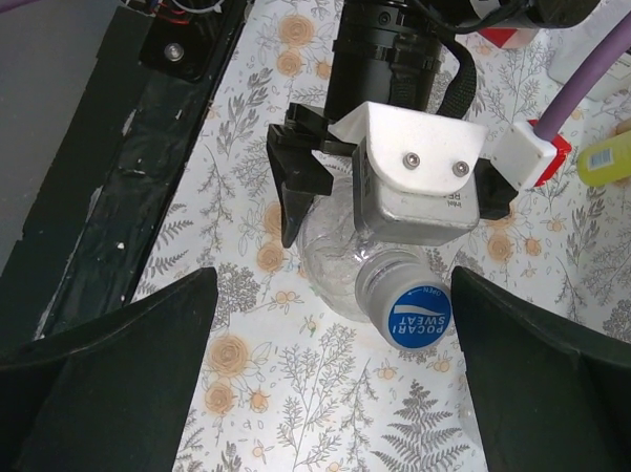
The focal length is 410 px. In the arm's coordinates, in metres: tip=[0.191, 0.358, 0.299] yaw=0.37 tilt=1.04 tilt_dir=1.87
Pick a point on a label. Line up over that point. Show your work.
Label: pixel (418, 320)
Going straight down, the gripper lands at: (323, 280)
Gap right in the image ≈ 0.030 m
Gap up in the image ≈ -0.015 m
Image right, in the arm's axes = (cos(yaw), sin(yaw)) = (cos(0.37), sin(0.37)) = (0.932, 0.362)
Image up, in the arm's axes = (-sin(yaw), cos(yaw)) = (-0.362, 0.932)
Move = gap right × image right + gap up × image up = 0.030 × (0.932, 0.362) + (-0.015) × (-0.362, 0.932) = (0.033, -0.003) m
Goal = tip + move = (0.191, 0.358) + (0.033, -0.003) = (0.224, 0.355) m
Length of the move = √(0.033² + (-0.003)²) = 0.033 m
Lined up to begin with (within 0.02 m)? 0.033 ≥ 0.02, so no
